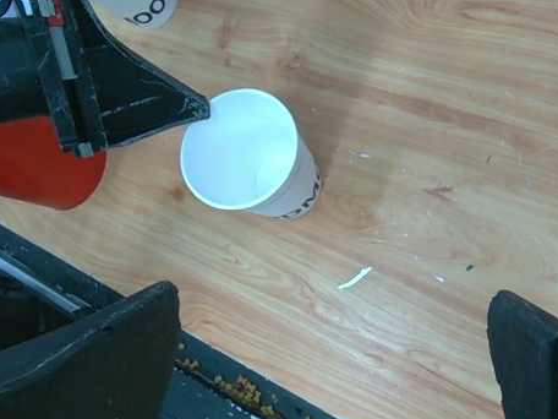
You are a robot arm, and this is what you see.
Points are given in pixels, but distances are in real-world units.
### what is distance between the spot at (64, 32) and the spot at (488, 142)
From the spot at (64, 32) to the spot at (488, 142) it is 30.3 cm.

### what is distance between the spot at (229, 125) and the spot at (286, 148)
From the spot at (229, 125) to the spot at (286, 148) it is 4.6 cm.

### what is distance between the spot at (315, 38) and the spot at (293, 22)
From the spot at (315, 38) to the spot at (293, 22) it is 3.2 cm.

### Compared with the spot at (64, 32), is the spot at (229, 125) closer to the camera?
No.

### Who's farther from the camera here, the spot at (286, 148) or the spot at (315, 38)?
Comparing the spot at (315, 38) and the spot at (286, 148), the more distant object is the spot at (315, 38).

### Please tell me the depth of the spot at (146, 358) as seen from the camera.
Measured from the camera, the spot at (146, 358) is 12.8 cm away.

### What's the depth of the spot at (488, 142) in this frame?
The depth of the spot at (488, 142) is 40.5 cm.

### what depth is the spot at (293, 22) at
Seen from the camera, the spot at (293, 22) lies at a depth of 51.9 cm.

